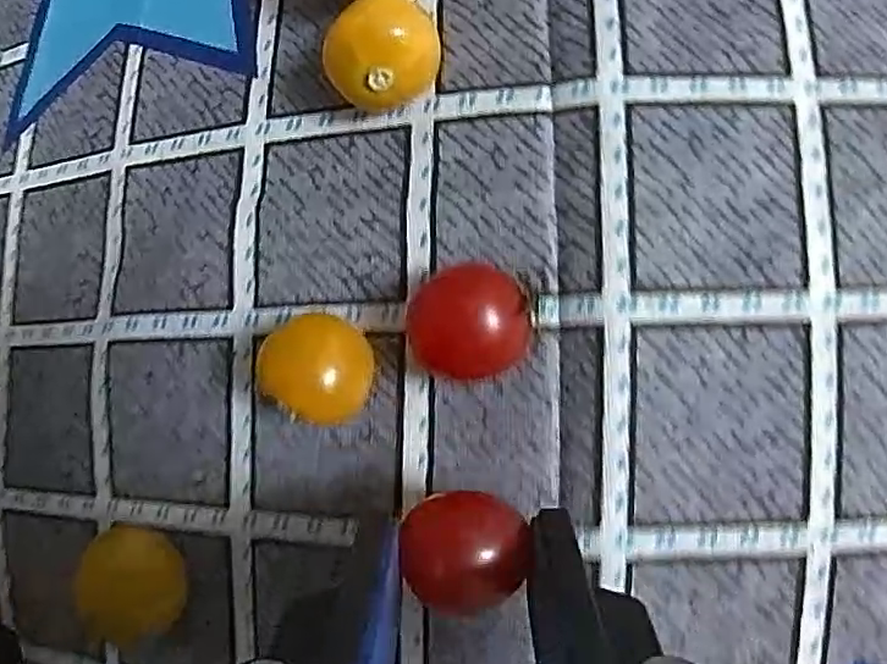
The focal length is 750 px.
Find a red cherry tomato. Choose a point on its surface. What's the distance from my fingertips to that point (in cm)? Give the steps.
Where the fingertips would meet: at (466, 553), depth ~ 12.9 cm
Red cherry tomato: at (464, 551), depth ~ 11.3 cm
Forward = object depth - fingertip depth = 11.3 - 12.9 = -1.6 cm
Right of the fingertips ~ 0.0 cm
Down from the fingertips ~ -0.5 cm
Distance = sqrt(forward**2 + right**2 + down**2) = sqrt((-1.6)**2 + 0.0**2 + (-0.5)**2) = 1.7 cm
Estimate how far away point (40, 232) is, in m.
0.155
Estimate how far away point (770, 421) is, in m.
0.113
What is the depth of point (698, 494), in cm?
11.5
